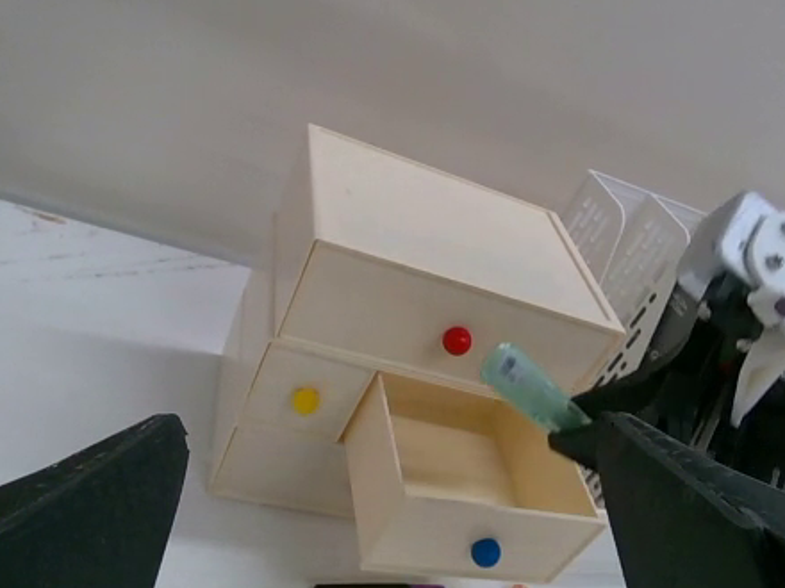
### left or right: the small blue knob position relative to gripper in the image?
right

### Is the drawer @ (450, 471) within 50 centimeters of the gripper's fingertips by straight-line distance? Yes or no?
yes

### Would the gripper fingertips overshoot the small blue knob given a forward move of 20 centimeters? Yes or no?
yes

